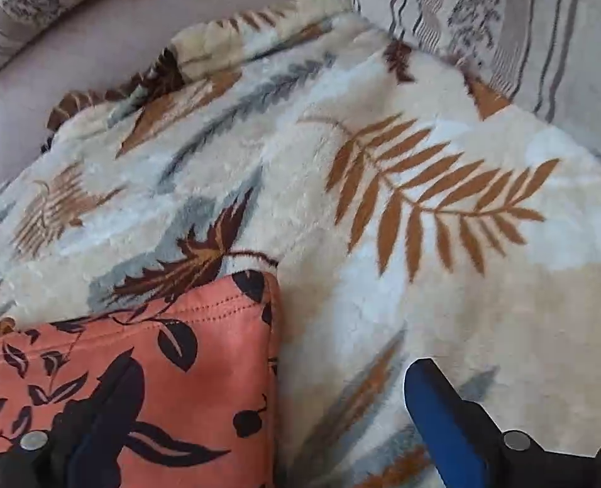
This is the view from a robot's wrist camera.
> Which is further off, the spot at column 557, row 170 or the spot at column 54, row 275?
The spot at column 54, row 275
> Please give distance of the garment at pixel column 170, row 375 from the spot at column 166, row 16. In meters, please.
Around 0.484m
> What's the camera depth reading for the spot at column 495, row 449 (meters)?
Around 0.068m
